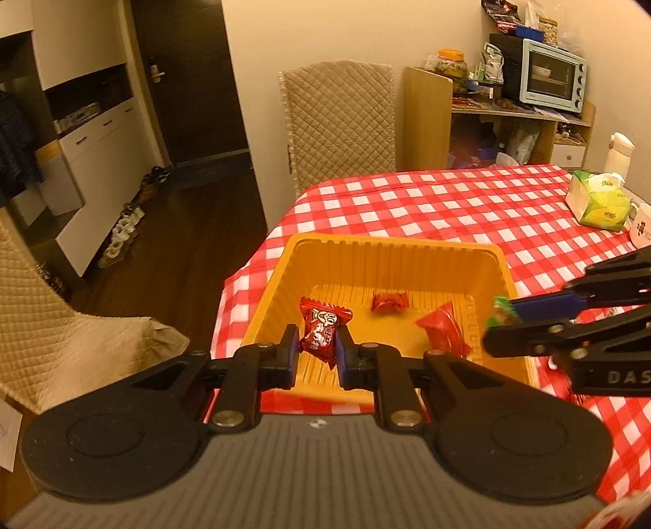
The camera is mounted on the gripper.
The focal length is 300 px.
Input: From where this photo was taken, how far away is the yellow tray at (391, 261)? Roughly is fine.
Output: Approx. 37 cm
Input: From where this photo was taken, how far away is the surface at (211, 142)? Roughly is fine.
Output: Approx. 274 cm
Input: From where this photo was taken, how far away is the red-checked tablecloth at (468, 208)? Roughly is fine.
Output: Approx. 51 cm
